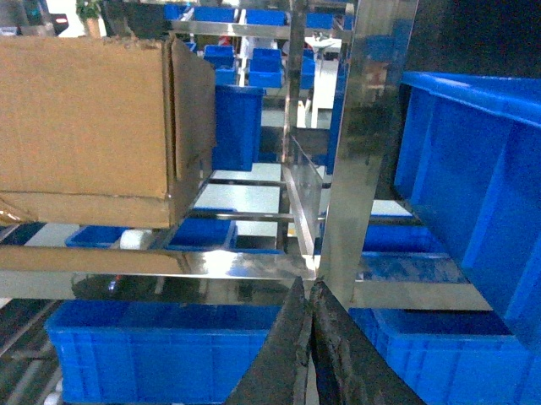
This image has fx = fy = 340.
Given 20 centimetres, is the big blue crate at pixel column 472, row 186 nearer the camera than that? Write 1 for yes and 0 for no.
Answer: 0
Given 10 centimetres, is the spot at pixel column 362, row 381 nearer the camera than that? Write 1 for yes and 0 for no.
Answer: 1
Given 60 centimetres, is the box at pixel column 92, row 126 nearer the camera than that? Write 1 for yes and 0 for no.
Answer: 1
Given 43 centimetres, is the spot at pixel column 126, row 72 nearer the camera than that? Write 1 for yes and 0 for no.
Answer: 1
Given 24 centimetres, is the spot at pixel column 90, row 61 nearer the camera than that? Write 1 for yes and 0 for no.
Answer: 0
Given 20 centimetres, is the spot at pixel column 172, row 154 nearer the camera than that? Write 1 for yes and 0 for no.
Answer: 0
